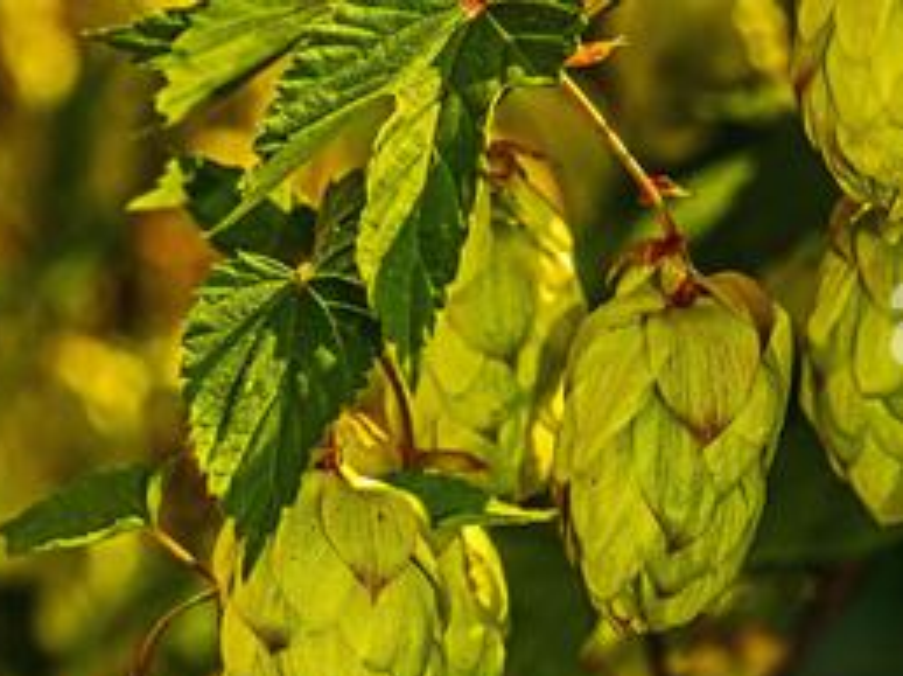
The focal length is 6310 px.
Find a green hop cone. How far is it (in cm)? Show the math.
Pixel: (670, 439)
Endpoints: (638, 628), (698, 278)
Size in pixels = √((698 − 638)² + (628 − 278)²) = 355 px
True size ≈ 3.7 cm
Depth = focal length × true size / size in pixels = 6310 × 3.7 / 355 = 65.8 cm
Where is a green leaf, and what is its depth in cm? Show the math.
Pixel: (274, 366)
Endpoints: (229, 513), (341, 183)
Size in pixels = √((341 − 229)² + (513 − 183)²) = 348 px
True size ≈ 3.6 cm
Depth = focal length × true size / size in pixels = 6310 × 3.6 / 348 = 65.3 cm
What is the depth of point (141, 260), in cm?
110.4
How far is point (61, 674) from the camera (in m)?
1.023
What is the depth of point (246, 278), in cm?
65.5
